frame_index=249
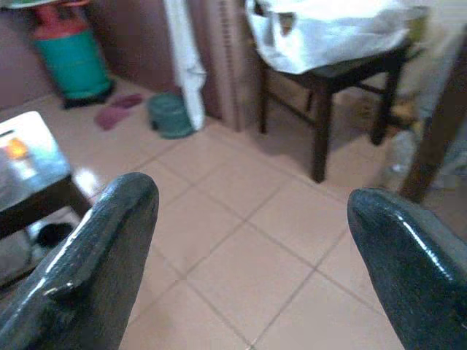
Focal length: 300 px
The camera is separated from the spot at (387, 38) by 858 millimeters.
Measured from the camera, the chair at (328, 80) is 811 millimeters away.
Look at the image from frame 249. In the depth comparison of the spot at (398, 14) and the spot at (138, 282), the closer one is the spot at (138, 282).
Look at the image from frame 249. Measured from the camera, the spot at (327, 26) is 789 millimeters away.
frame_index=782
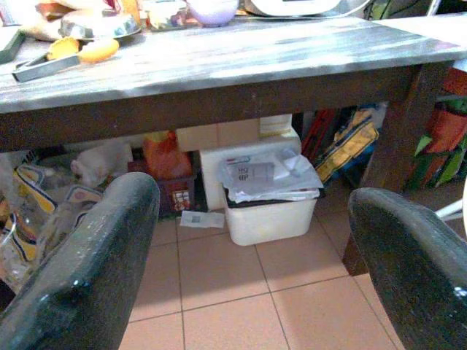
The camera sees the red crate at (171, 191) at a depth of 1104 millimeters.
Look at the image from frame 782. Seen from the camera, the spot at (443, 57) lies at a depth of 497 millimeters.
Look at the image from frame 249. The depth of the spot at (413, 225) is 69 millimeters.
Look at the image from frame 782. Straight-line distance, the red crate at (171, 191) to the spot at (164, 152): 153 millimeters.
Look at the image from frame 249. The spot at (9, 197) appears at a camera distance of 550 millimeters.
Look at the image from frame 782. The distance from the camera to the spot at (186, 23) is 743 millimeters.
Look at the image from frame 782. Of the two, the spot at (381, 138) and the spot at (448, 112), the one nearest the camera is the spot at (381, 138).
